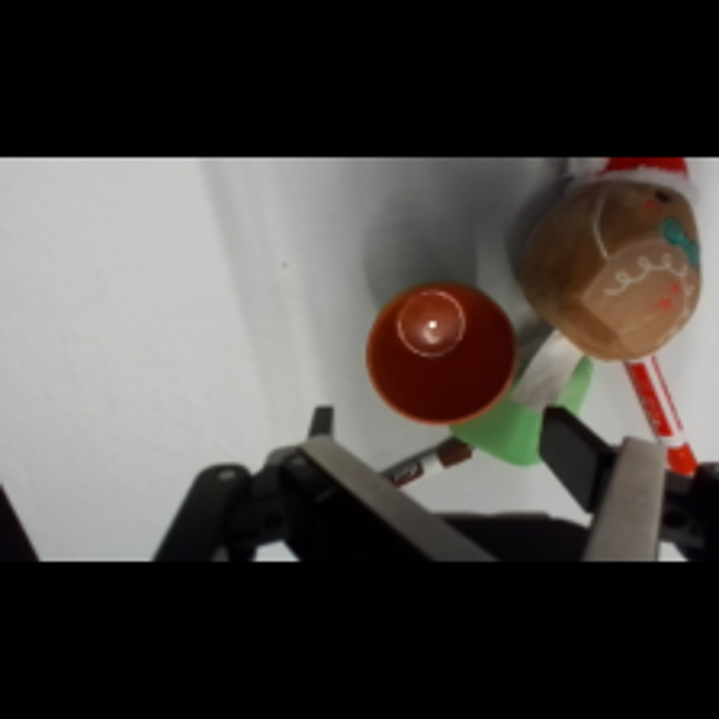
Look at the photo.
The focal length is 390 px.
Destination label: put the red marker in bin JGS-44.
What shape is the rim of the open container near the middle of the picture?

Its rim is round, close to a circle.

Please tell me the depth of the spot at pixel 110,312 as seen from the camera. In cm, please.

32.9 centimetres.

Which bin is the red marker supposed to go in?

The red marker should go in bin JGS-44.

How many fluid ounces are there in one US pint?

16 fluid ounces

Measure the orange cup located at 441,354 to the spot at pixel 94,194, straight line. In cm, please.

29.4 centimetres.

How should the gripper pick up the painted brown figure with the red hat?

Grip it gently around its rounded body and avoid squeezing too hard, in case the painted surface is fragile.

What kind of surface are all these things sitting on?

They are resting on a plain white surface with a few faint creases or shadows.

